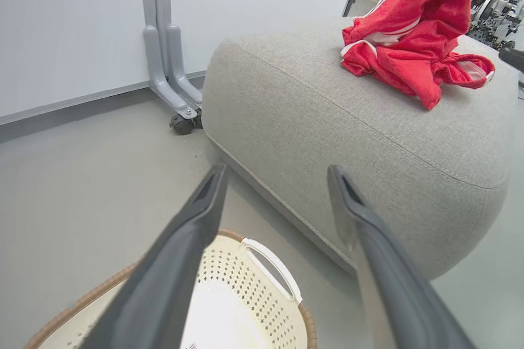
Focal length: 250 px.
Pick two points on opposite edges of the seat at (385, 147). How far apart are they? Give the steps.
Real size ≈ 53.8 cm
Edges: (204, 128), (512, 161)
Size in the image = √((512 − 204)² + (161 − 128)²) = 310 px
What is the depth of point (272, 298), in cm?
36.0
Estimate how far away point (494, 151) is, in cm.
32.7
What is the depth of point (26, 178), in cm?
51.8
